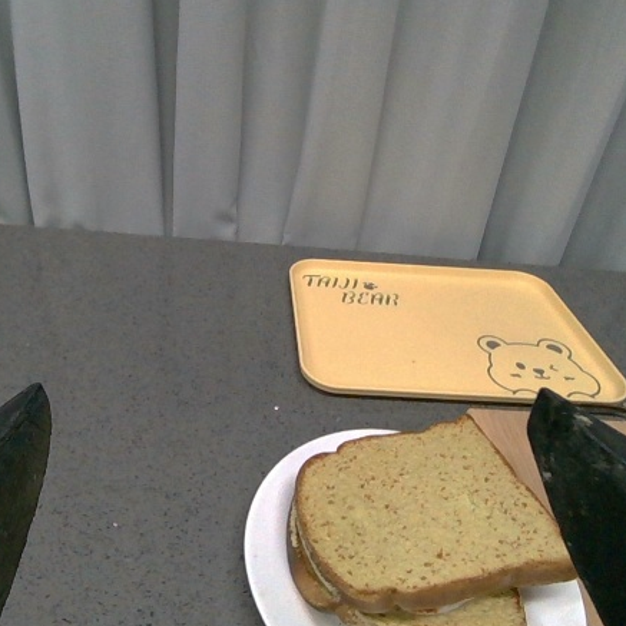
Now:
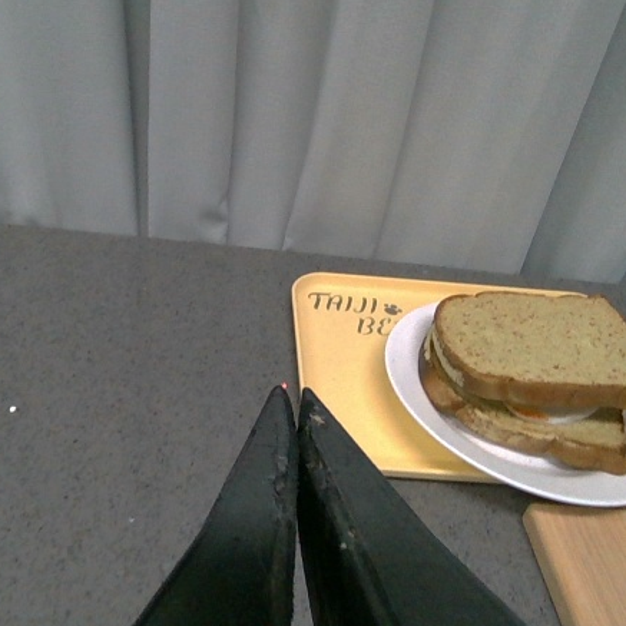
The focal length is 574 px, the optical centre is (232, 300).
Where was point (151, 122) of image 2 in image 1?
[176, 142]
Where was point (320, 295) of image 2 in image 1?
[312, 277]
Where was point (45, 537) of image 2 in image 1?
[115, 433]
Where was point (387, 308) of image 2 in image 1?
[366, 285]
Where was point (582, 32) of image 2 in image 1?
[505, 66]
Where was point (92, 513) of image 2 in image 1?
[147, 419]
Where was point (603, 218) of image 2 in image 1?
[540, 211]
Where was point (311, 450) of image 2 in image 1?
on the gripper
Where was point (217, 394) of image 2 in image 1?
[234, 344]
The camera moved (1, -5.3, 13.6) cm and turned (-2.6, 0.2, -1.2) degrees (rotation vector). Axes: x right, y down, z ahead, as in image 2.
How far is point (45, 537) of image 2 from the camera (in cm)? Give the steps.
Match in image 1: (115, 433)
Lens distortion: small
Corrected for the turn = (115, 433) rotated by (2.6, -0.2, 1.2) degrees = (112, 403)
Parallax in y = 403 - 537 = -134 px
Pixels from centre = 403 - 300 = 103 px
Depth = (focal length * move down - pixels from centre * move ahead) / parallax = (574 * (-5.3) - 103 * 13.6) / (-134) = (-3042.2 - 1400.8) / (-134) = -4443 / (-134) = 33.2 cm
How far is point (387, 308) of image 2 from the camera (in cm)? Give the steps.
Match in image 1: (366, 285)
Lens distortion: small
Corrected for the turn = (366, 285) rotated by (2.6, -0.2, 1.2) degrees = (365, 262)
Parallax in y = 262 - 308 = -46 px
Pixels from centre = 262 - 300 = -38 px
Depth = (focal length * move down - pixels from centre * move ahead) / parallax = (574 * (-5.3) - (-38) * 13.6) / (-46) = (-3042.2 - (-516.8)) / (-46) = -2525.4 / (-46) = 54.9 cm
